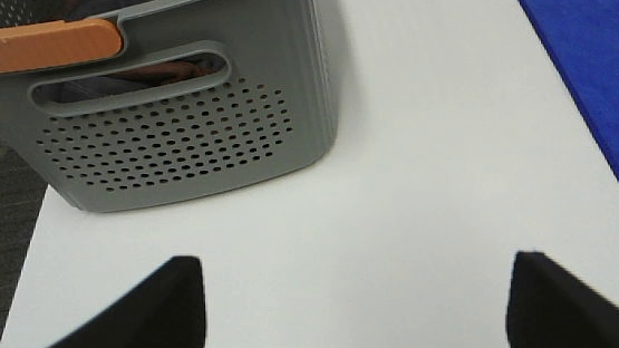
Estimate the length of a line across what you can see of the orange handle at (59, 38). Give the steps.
Physical size ≈ 2.5 cm
Opposite edges: (57, 22), (63, 66)
Apparent size = √((63 − 57)² + (66 − 22)²) = 44 px
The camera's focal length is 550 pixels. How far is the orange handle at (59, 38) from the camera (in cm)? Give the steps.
Depth = focal length × physical size / apparent size = 550 × 2.5 / 44 = 31.2 cm
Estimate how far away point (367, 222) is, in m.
0.43
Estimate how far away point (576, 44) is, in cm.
52.7
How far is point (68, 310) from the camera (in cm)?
40.4
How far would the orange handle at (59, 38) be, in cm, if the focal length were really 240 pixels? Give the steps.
Depth = focal length × physical size / apparent size = 240 × 2.5 / 44 = 13.6 cm
